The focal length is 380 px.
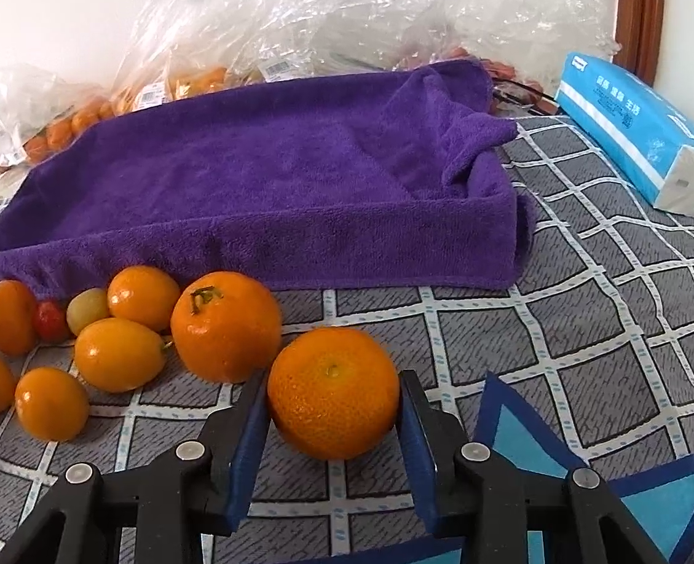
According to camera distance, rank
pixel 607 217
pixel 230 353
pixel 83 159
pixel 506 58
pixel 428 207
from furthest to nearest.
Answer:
pixel 506 58
pixel 83 159
pixel 607 217
pixel 428 207
pixel 230 353

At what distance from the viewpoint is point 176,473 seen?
0.064 m

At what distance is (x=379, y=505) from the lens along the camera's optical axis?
104 mm

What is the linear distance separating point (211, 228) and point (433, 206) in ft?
0.305

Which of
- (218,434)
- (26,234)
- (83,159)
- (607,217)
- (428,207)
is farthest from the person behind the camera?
(83,159)

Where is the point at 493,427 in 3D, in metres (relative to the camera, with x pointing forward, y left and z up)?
(0.118, -0.051, -0.050)

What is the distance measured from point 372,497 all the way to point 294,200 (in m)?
0.160

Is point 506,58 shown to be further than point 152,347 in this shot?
Yes

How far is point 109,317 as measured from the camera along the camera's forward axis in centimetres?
15.0

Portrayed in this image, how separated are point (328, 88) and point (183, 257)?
210 millimetres

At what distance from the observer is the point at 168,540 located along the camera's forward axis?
4.6 centimetres

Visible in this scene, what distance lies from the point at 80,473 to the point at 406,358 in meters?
0.115

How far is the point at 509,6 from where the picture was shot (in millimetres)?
326

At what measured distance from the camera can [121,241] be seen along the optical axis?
155mm

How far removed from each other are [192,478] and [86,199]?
0.921 ft

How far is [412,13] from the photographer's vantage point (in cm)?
27.1

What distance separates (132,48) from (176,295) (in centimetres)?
38.2

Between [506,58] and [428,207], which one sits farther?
[506,58]

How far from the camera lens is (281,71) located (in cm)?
32.5

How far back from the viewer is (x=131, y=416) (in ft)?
0.423

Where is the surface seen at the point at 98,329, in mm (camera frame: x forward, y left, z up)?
(130, 101, -19)

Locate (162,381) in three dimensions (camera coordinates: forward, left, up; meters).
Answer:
(0.141, 0.076, -0.042)

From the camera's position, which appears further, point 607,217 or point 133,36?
point 133,36
